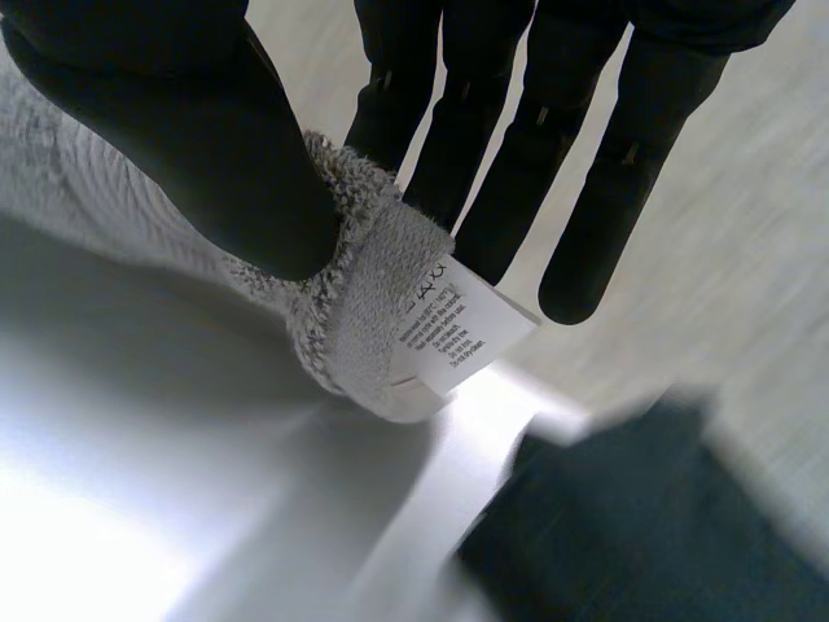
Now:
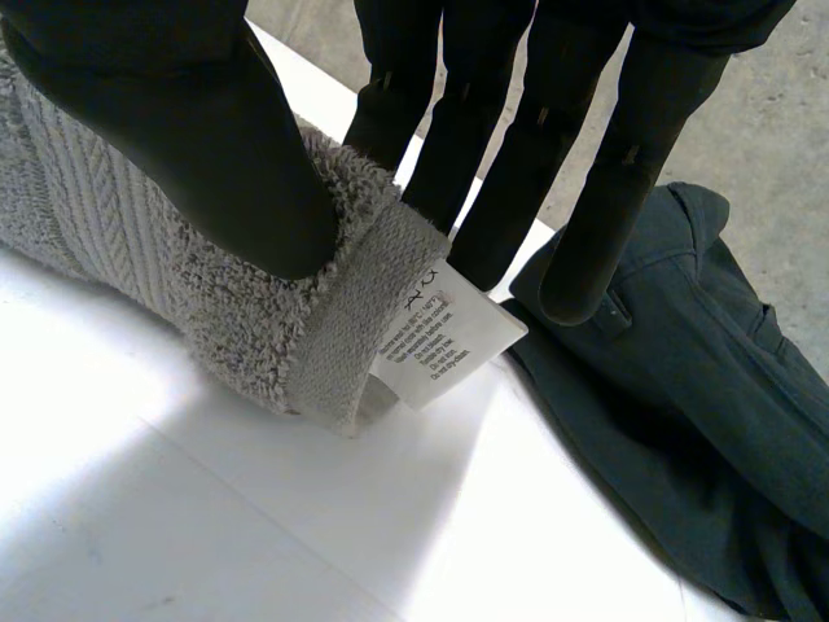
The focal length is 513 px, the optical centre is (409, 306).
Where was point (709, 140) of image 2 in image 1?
[675, 292]
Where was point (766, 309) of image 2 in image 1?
[775, 525]
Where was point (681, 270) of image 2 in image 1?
[665, 535]
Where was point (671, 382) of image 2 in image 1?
out of view
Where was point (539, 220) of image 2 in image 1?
[514, 380]
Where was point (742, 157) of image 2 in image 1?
[711, 307]
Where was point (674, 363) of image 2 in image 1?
out of view
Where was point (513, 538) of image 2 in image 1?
out of view
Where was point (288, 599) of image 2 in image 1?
out of view
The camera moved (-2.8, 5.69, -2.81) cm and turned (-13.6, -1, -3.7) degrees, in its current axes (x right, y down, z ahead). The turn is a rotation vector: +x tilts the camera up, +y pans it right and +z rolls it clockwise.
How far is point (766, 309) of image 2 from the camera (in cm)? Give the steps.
Same point in image 1: (775, 525)
Lens distortion: small
Corrected for the turn = (775, 525) rotated by (13.6, 1, 3.7) degrees = (751, 415)
Parallax in y = 415 - 309 = 106 px
Pixels from centre = 415 - 306 = 109 px
Depth = (focal length * move down - pixels from centre * move ahead) / parallax = (513 * 5.69 - 109 * (-2.81)) / 106 = (2918.97 - (-306.29)) / 106 = 3225.26 / 106 = 30.4 cm
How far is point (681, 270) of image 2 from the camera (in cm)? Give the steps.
Same point in image 1: (665, 535)
Lens distortion: small
Corrected for the turn = (665, 535) rotated by (13.6, 1, 3.7) degrees = (646, 417)
Parallax in y = 417 - 270 = 147 px
Pixels from centre = 417 - 306 = 111 px
Depth = (focal length * move down - pixels from centre * move ahead) / parallax = (513 * 5.69 - 111 * (-2.81)) / 147 = (2918.97 - (-311.91)) / 147 = 3230.88 / 147 = 22.0 cm
